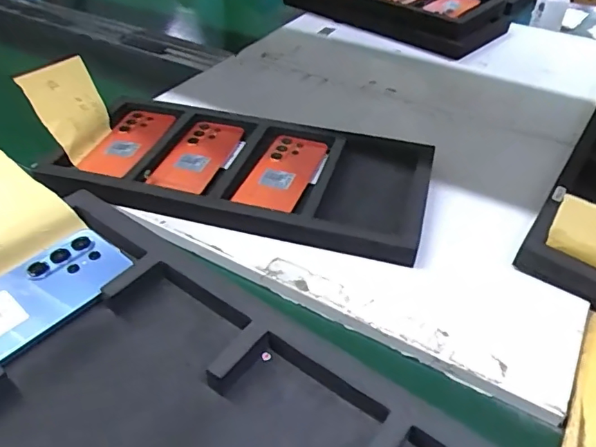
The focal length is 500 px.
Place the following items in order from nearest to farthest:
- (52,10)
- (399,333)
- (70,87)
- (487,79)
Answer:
1. (399,333)
2. (70,87)
3. (487,79)
4. (52,10)

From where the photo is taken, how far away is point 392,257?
55.0 cm

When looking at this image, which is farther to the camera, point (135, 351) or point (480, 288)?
point (480, 288)

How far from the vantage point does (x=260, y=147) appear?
0.703 m

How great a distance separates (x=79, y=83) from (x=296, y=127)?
0.318 meters

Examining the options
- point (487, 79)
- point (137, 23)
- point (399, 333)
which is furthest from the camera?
point (137, 23)

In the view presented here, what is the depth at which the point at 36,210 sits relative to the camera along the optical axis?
454 millimetres

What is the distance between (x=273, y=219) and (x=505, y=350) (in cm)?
27.4

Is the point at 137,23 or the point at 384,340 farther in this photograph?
the point at 137,23

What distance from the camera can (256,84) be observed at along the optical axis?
94.5 cm

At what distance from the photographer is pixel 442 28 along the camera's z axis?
3.469 ft

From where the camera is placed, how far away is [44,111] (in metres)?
0.674

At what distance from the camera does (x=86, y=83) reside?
0.719 meters

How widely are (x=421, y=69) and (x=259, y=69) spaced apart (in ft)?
1.004

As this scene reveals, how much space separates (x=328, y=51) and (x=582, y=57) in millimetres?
508

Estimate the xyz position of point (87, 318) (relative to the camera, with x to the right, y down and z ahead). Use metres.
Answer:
(-0.166, 0.075, 0.396)

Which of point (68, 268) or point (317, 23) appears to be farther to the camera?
point (317, 23)

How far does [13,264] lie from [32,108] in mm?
316

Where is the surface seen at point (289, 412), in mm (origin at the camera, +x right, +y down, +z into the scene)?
(-6, 127, 335)

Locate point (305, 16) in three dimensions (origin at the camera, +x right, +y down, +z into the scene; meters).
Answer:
(0.018, -0.465, 1.126)

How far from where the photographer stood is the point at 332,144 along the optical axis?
27.46 inches

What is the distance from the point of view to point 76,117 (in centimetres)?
69.8

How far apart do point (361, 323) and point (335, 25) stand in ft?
2.605
